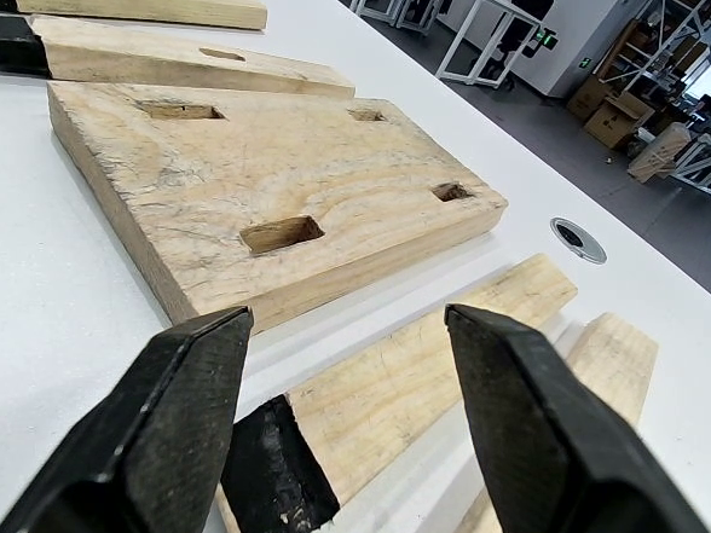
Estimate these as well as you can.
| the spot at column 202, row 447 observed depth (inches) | 2.7 |
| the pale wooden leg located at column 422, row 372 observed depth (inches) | 5.5 |
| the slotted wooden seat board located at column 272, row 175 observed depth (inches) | 7.1 |
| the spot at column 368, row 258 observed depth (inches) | 6.7 |
